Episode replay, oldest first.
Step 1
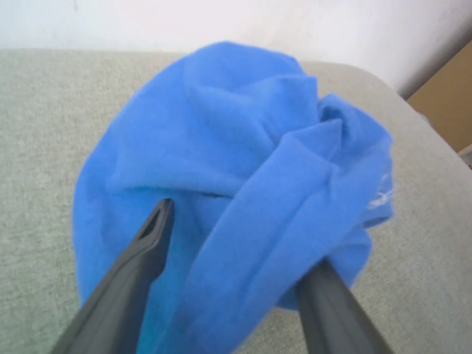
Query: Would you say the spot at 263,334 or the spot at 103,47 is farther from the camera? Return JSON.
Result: {"result": "spot at 103,47"}
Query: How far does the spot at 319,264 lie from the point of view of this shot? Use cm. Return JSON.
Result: {"result_cm": 7.2}
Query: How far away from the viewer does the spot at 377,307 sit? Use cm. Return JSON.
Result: {"result_cm": 17.9}
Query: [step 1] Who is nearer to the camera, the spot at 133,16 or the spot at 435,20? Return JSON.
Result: {"result": "spot at 133,16"}
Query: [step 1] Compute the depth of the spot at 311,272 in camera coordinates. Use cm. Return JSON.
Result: {"result_cm": 7.0}
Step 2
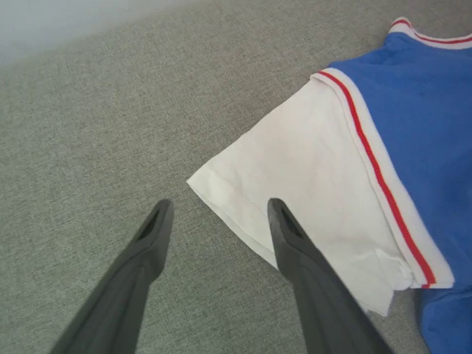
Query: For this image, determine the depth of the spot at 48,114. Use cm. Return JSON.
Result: {"result_cm": 17.6}
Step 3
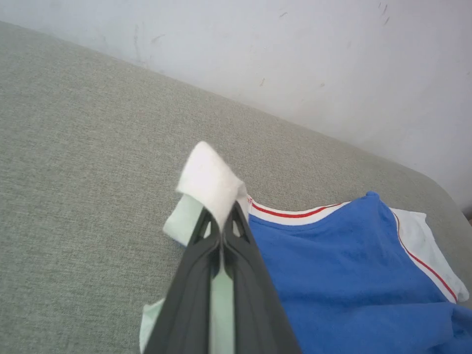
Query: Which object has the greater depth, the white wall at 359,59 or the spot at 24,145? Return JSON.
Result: {"result": "white wall at 359,59"}
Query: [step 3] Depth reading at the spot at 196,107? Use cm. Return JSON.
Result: {"result_cm": 34.8}
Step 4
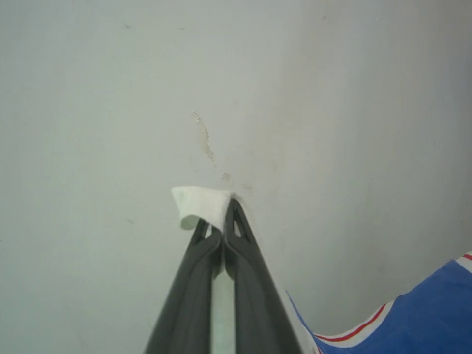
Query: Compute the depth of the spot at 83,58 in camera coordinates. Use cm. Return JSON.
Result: {"result_cm": 33.2}
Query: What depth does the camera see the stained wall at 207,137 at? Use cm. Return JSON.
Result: {"result_cm": 40.6}
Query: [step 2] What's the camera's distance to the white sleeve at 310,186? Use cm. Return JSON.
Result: {"result_cm": 16.7}
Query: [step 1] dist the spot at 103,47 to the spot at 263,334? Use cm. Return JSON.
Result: {"result_cm": 44.1}
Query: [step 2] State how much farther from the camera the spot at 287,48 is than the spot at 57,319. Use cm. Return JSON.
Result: {"result_cm": 8.3}
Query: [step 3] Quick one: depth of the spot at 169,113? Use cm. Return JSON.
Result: {"result_cm": 31.2}
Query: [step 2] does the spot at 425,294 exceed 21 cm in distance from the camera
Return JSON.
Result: {"result": false}
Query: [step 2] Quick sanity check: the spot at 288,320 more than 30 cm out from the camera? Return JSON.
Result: {"result": false}
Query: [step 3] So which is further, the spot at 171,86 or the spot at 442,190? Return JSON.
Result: {"result": "spot at 442,190"}
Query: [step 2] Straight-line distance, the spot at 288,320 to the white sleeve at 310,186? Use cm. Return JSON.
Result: {"result_cm": 8.6}
